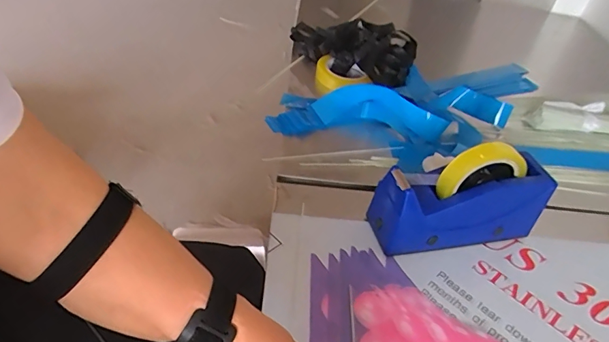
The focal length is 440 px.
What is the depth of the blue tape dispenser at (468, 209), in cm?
52.6
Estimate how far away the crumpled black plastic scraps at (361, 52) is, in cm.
88.0
